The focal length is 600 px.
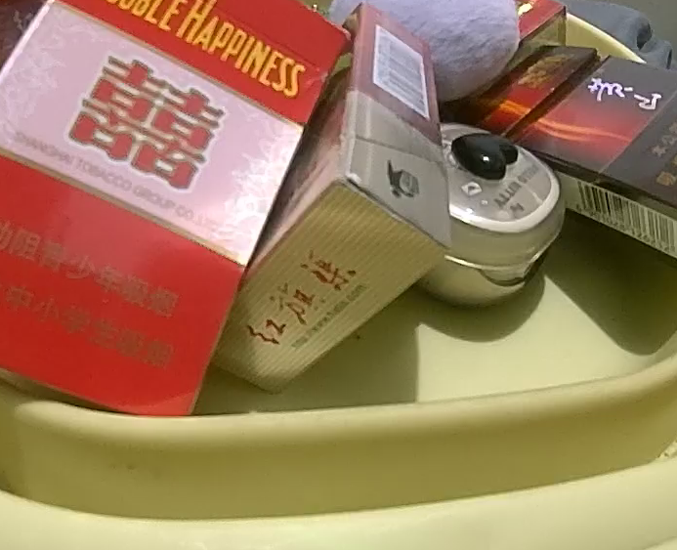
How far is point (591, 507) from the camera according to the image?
6.1 cm

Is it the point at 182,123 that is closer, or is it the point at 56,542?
the point at 56,542

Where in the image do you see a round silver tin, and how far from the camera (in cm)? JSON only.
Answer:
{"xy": [500, 216], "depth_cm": 12.4}

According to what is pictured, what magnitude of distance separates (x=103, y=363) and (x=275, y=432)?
0.091 feet

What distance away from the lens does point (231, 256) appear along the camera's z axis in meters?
0.09

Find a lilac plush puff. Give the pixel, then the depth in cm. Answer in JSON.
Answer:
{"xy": [432, 16], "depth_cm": 15.0}

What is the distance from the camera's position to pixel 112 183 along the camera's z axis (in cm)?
8.3

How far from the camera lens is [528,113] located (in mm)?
155

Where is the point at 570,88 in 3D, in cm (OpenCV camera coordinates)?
(6.5, -5.6, 15.6)

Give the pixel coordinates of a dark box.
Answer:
(656, 152)

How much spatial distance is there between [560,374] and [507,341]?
1.5 cm

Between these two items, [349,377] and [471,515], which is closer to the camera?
[471,515]

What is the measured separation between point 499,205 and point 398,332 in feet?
0.12

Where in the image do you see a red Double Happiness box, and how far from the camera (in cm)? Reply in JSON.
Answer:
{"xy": [119, 182], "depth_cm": 8.3}

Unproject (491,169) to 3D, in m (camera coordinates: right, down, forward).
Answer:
(0.034, -0.025, 0.130)

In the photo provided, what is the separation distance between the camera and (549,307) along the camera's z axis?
14.4 centimetres

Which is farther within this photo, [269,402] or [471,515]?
[269,402]

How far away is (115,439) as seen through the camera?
76 millimetres

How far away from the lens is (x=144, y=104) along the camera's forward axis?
0.09 metres

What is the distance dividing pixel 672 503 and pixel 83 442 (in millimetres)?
80

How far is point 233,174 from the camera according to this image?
90 millimetres
